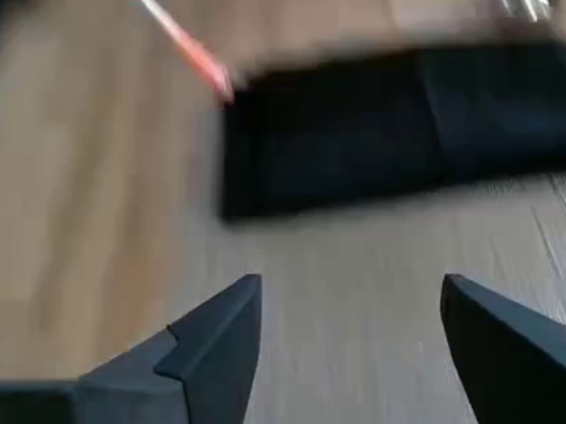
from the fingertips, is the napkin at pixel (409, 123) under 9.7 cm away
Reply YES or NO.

NO

